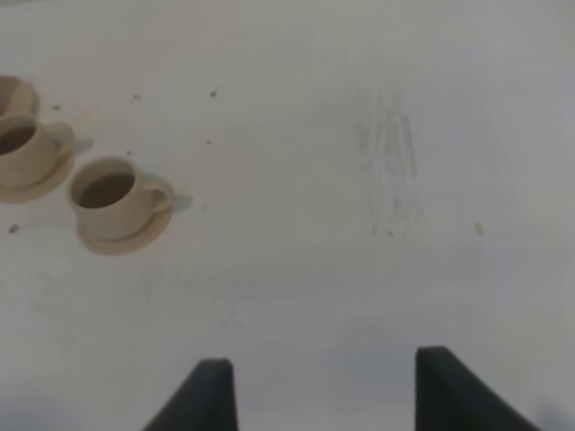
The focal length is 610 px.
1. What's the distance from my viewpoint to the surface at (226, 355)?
38.7 cm
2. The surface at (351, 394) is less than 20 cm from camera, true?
no
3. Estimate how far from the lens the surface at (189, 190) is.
48.4 cm
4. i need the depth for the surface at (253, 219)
45.6 cm
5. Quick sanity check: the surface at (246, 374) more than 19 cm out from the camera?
yes
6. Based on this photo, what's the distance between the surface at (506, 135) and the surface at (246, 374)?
26.6 cm
